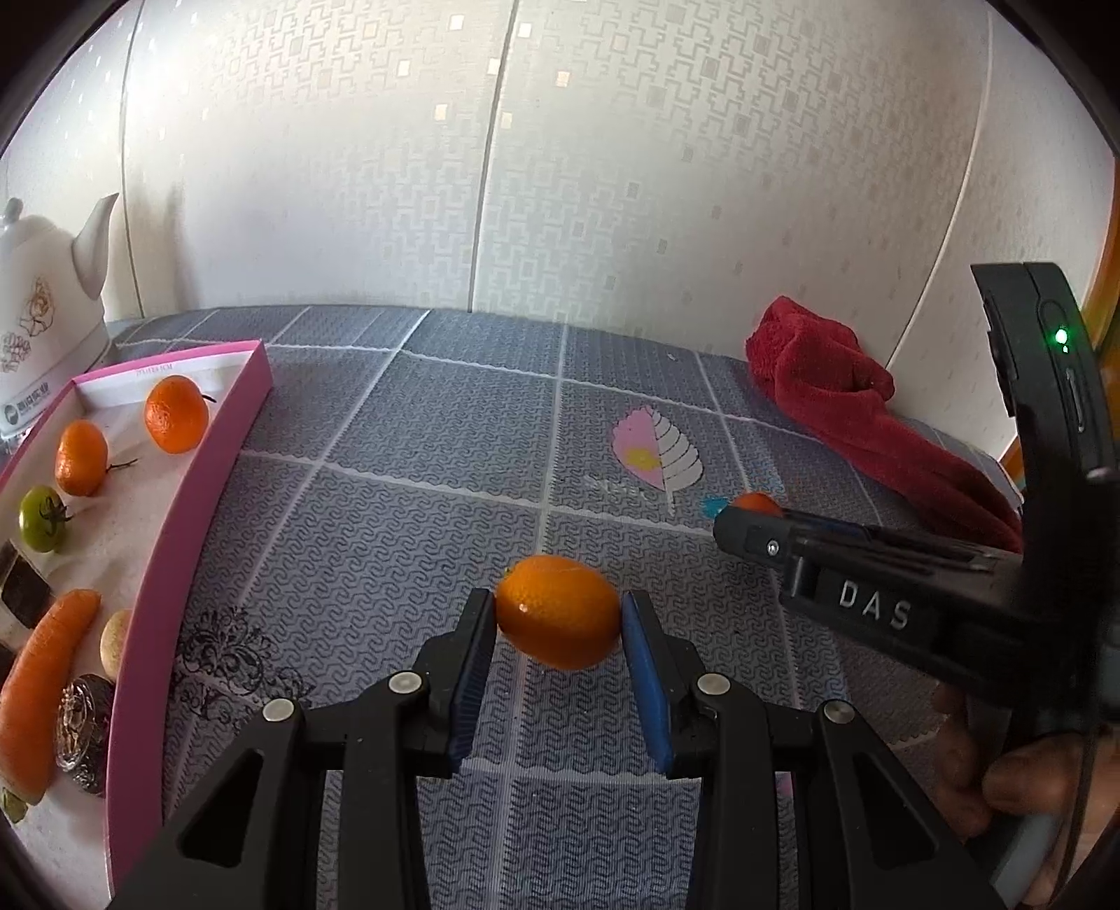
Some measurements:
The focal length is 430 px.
### What are the camera-frame x, y, z coordinates of the oval kumquat, in inches? The axes are x right, y down, z forward.
(0.0, 1.3, 4.4)

